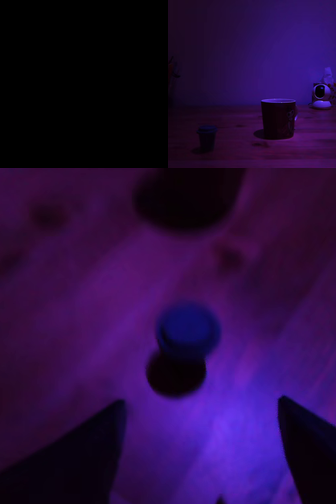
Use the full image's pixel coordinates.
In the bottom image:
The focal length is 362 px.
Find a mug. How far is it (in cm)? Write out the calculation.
Position in the image: (195, 174)
Edges: (160, 174), (243, 174)
Apparent span = 243 − 160 = 83 px
Real span ≈ 6.5 cm
Depth = focal length × real span / apparent span = 362 × 6.5 / 83 = 28.3 cm
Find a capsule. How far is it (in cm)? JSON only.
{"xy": [187, 330], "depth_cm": 19.9}
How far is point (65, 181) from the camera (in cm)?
32.9
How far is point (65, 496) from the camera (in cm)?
8.2
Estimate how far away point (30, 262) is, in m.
0.277
